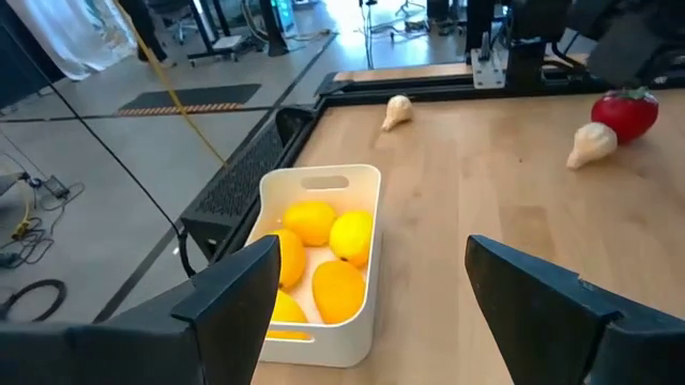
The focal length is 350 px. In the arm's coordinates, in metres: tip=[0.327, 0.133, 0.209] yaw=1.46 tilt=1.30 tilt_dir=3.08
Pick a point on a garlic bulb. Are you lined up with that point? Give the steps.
Garlic bulb: pixel (595, 142)
Going straight down, the gripper lands: below the picture
Error right in the picture ≈ 0.268 m
Error up in the picture ≈ 0.303 m
Picture right, in the arm's axes = (cos(yaw), sin(yaw)) = (cos(1.46), sin(1.46)) = (0.111, 0.994)
Picture up, in the arm's axes = (-sin(yaw), cos(yaw)) = (-0.994, 0.111)
Move = error right × picture right + error up × picture up = 0.268 × (0.111, 0.994) + 0.303 × (-0.994, 0.111) = (-0.271, 0.300) m
New position = tip + move = (0.327, 0.133) + (-0.271, 0.300) = (0.056, 0.433) m
Length of the move = √((-0.271)² + 0.300²) = 0.404 m
Lined up (within 0.02 m)? 0.404 ≥ 0.02, so no
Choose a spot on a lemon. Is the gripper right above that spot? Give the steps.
Lemon: pixel (310, 215)
Going straight down, the gripper lands: below the picture
Error right in the picture ≈ -0.080 m
Error up in the picture ≈ 0.225 m
Picture right, in the arm's axes = (cos(yaw), sin(yaw)) = (cos(1.46), sin(1.46)) = (0.111, 0.994)
Picture up, in the arm's axes = (-sin(yaw), cos(yaw)) = (-0.994, 0.111)
Move = error right × picture right + error up × picture up = -0.080 × (0.111, 0.994) + 0.225 × (-0.994, 0.111) = (-0.233, -0.055) m
New position = tip + move = (0.327, 0.133) + (-0.233, -0.055) = (0.094, 0.078) m
Length of the move = √((-0.233)² + (-0.055)²) = 0.239 m
Lined up (within 0.02 m)? 0.239 ≥ 0.02, so no
